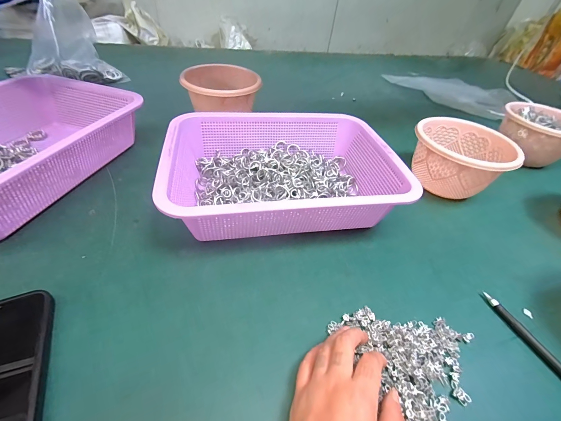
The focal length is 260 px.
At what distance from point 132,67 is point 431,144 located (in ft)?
2.365

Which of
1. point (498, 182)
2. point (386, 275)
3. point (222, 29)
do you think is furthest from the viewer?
point (222, 29)

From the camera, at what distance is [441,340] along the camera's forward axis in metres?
0.254

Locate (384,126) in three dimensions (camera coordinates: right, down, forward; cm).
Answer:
(23.9, -19.2, 60.4)

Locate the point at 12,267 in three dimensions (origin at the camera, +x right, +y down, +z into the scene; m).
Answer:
(-0.283, 0.060, 0.277)

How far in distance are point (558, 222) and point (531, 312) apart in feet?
0.738

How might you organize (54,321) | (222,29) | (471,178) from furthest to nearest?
(222,29) > (471,178) > (54,321)

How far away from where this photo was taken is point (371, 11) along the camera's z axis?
1.596 metres

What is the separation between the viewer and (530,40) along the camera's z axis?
1728 mm

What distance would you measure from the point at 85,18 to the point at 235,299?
81.1 cm

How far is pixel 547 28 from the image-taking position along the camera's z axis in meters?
1.595

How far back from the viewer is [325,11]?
5.090 ft

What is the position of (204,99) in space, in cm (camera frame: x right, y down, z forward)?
(-13.5, -19.6, 46.5)

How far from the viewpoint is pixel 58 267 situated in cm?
28.1

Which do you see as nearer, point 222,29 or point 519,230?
point 519,230

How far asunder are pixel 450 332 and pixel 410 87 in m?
0.767

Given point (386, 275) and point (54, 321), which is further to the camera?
point (386, 275)

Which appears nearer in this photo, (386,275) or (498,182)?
(386,275)

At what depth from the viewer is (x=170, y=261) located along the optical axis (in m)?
0.301

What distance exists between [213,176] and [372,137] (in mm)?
245

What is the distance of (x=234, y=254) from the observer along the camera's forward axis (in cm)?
31.3

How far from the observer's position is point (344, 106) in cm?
67.8

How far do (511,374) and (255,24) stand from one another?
1.945 m
